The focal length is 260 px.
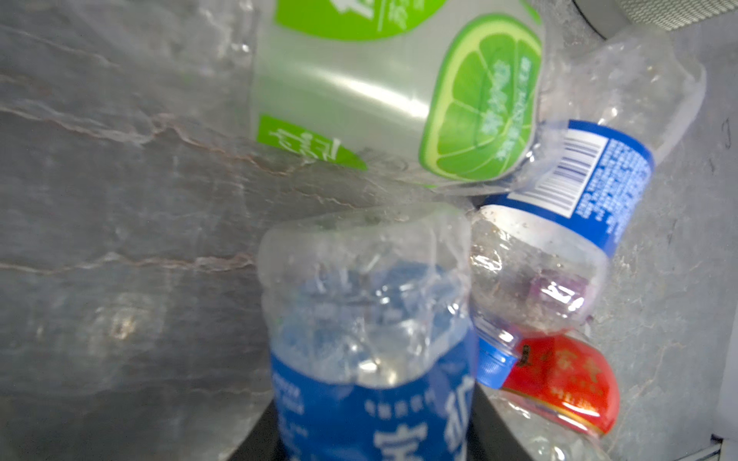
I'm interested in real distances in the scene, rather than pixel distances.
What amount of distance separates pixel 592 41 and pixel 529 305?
0.649 feet

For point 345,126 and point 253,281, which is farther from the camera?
point 253,281

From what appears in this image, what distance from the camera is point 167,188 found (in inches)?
3.40

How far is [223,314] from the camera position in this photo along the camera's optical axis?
3.79 inches

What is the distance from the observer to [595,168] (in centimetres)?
10.2

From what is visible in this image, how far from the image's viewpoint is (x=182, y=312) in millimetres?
91

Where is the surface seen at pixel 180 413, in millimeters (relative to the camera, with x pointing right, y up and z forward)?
(-69, -62, 92)

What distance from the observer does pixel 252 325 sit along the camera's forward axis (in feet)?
0.332

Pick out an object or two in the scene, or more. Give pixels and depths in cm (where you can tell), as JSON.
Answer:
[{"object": "lime-green label", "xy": [399, 91], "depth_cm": 6.0}, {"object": "crushed blue-labelled bottle", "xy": [367, 319]}]

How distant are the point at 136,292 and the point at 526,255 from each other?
0.145 m

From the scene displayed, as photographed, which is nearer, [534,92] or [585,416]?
[534,92]

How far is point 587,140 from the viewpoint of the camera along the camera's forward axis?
104mm

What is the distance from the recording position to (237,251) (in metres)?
0.097

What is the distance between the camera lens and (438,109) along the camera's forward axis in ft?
0.212

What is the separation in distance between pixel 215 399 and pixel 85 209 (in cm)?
7.4

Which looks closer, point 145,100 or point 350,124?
point 350,124

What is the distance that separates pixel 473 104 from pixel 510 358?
0.107 m

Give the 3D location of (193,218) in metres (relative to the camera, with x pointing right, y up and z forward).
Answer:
(-0.063, 0.003, 0.090)
